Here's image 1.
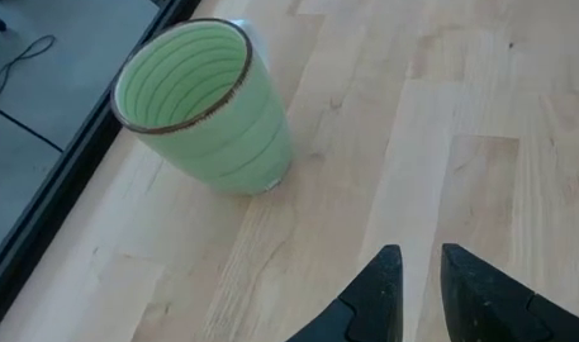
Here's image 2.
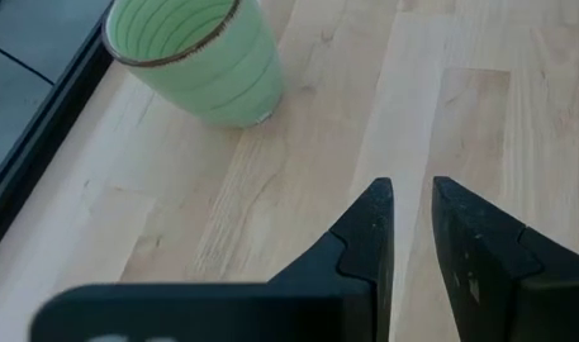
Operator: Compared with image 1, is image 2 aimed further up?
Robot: no
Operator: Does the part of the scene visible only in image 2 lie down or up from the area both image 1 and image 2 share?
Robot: down
